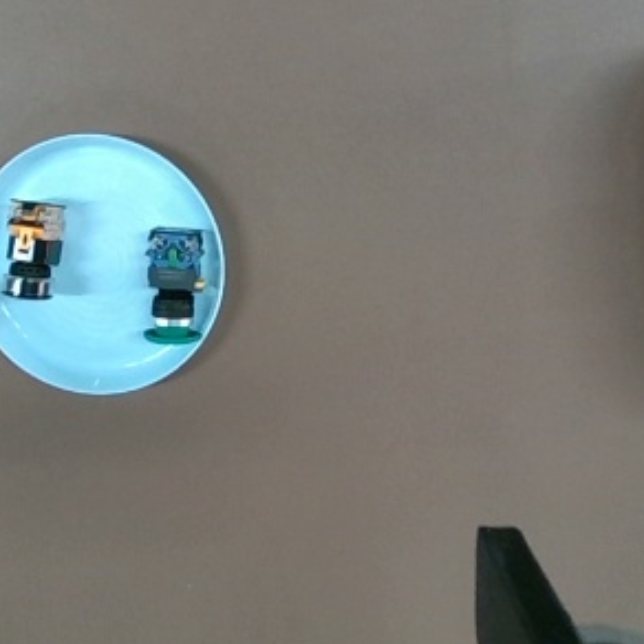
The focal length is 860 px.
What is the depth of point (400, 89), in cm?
57.7
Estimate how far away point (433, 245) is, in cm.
59.1
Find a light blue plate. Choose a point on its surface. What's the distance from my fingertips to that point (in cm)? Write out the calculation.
Where the fingertips would meet: at (228, 546), depth ≈ 16.4 cm
Light blue plate: at (78, 340), depth ≈ 61.8 cm
Ahead = object depth − fingertip depth = 61.8 − 16.4 = 45.4 cm
Right of the fingertips ≈ -13.7 cm
Down from the fingertips ≈ 2.3 cm
Distance = √(ahead² + right² + down²) = √(45.4² + (-13.7)² + 2.3²) = 47.5 cm
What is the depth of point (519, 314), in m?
0.593
